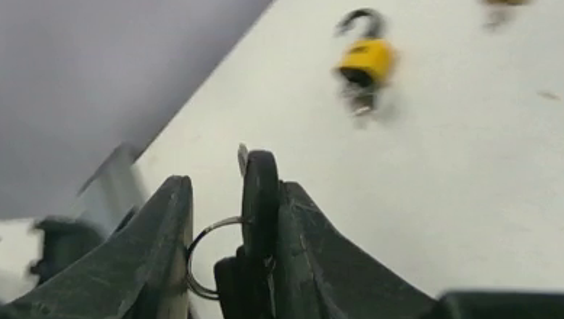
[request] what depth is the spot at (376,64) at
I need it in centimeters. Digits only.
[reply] 56.8
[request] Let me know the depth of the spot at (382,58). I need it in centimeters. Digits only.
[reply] 57.4
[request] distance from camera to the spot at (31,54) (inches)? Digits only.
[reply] 28.9
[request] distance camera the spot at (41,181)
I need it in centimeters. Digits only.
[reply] 82.9
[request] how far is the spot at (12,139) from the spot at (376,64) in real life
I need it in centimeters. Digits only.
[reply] 48.3
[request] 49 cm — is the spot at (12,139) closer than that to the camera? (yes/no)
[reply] No.
